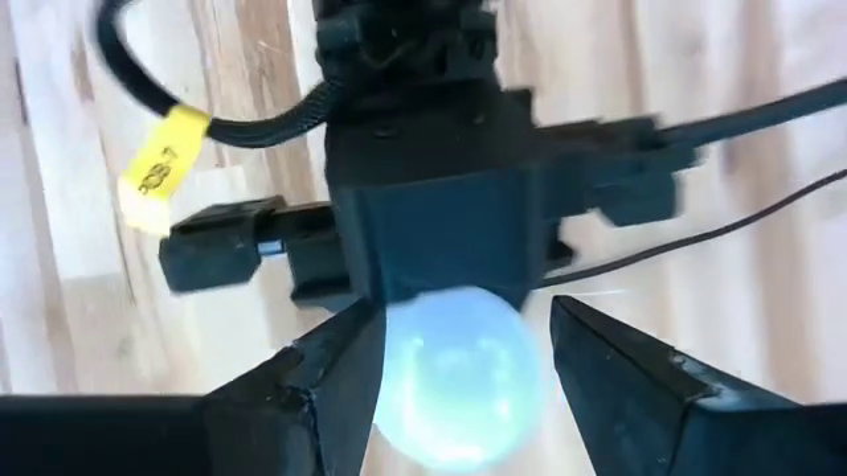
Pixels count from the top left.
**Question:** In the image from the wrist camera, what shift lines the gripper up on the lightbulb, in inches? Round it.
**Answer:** 0 inches to the left; 2 inches down

